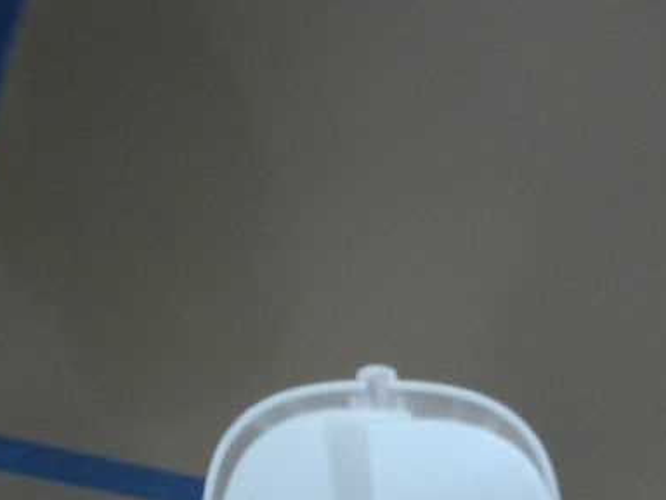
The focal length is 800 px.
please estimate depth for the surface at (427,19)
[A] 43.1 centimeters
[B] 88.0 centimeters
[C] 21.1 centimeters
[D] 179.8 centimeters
[C] 21.1 centimeters
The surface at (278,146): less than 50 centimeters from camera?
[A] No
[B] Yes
[B] Yes
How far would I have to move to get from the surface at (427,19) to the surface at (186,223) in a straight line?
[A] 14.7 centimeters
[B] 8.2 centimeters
[B] 8.2 centimeters
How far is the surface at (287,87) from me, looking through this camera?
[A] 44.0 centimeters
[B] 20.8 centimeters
[B] 20.8 centimeters
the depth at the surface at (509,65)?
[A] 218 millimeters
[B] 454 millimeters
[A] 218 millimeters
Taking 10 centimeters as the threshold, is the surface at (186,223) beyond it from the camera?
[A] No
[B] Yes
[B] Yes
